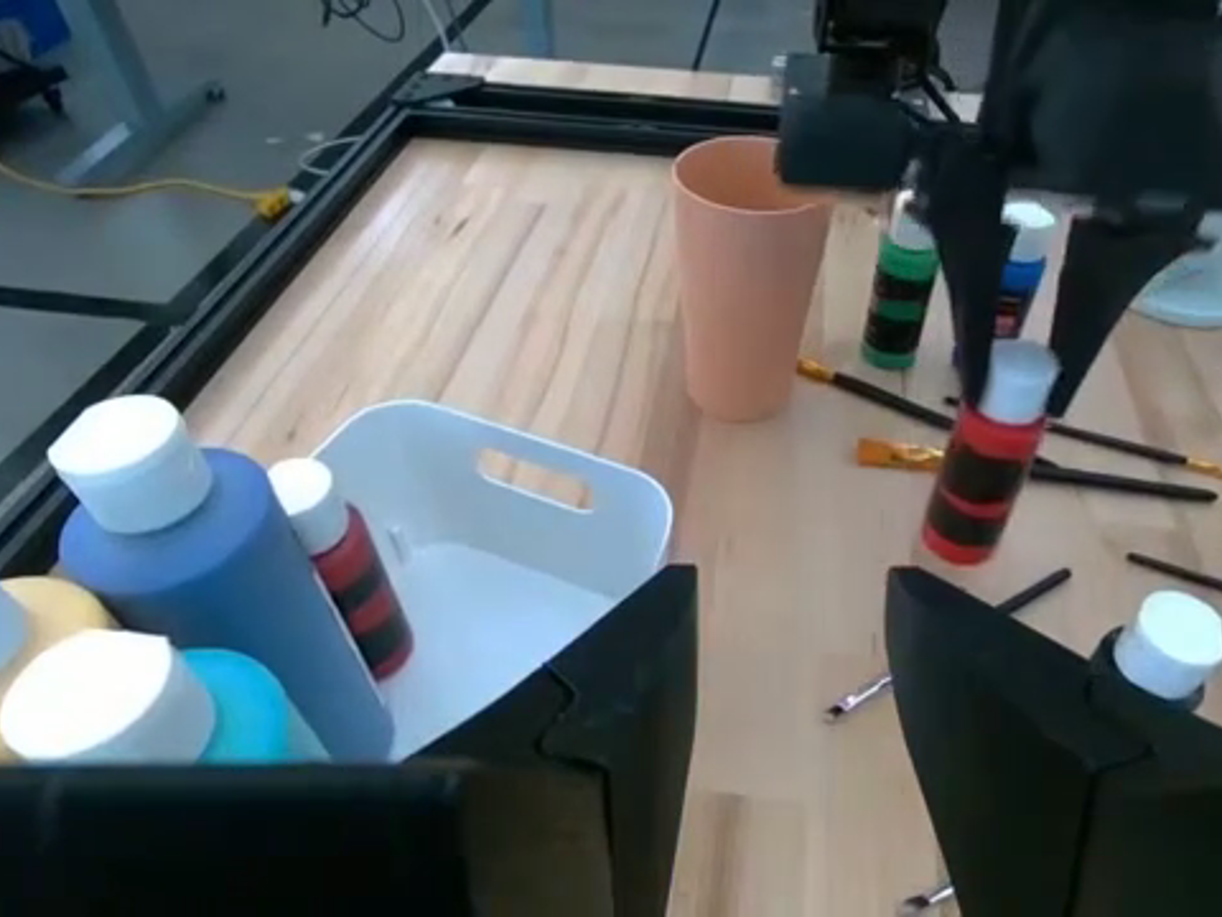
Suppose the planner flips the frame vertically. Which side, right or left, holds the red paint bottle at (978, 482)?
right

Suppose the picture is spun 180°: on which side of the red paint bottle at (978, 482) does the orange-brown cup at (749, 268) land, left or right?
right

